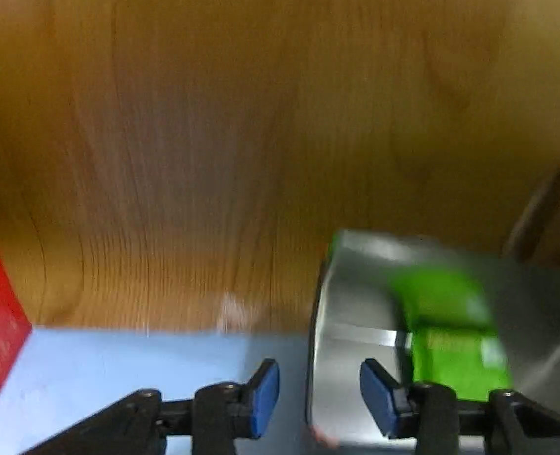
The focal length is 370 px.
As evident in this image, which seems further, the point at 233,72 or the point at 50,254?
the point at 50,254

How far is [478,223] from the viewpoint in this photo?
21.2 cm

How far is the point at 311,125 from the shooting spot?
169 millimetres

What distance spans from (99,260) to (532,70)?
26.7 centimetres

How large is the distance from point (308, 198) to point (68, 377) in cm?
17.4

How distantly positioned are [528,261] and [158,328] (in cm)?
27.1

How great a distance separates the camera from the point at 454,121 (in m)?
0.165

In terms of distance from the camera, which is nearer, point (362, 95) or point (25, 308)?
point (362, 95)

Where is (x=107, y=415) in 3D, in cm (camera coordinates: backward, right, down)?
(-7.6, -4.5, 4.5)

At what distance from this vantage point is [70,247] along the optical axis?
0.207 meters

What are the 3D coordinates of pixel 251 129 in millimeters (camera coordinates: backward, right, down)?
(-170, -14, -47)

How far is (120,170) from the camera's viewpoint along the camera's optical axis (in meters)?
0.180

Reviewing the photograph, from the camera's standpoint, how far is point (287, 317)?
0.226m

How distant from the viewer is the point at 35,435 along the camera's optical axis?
142 mm

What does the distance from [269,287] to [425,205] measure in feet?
0.353

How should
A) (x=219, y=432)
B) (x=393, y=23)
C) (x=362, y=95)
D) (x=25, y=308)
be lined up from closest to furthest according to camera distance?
(x=219, y=432) → (x=393, y=23) → (x=362, y=95) → (x=25, y=308)

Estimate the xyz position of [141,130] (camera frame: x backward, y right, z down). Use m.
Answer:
(-0.166, -0.068, -0.049)

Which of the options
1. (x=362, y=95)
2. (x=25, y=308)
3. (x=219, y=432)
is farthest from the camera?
(x=25, y=308)

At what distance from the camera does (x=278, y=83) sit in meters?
0.155

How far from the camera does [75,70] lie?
142mm

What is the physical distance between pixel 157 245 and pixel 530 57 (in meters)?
0.228

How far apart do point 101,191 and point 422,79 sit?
17.2 cm

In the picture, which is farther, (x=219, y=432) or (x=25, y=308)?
(x=25, y=308)
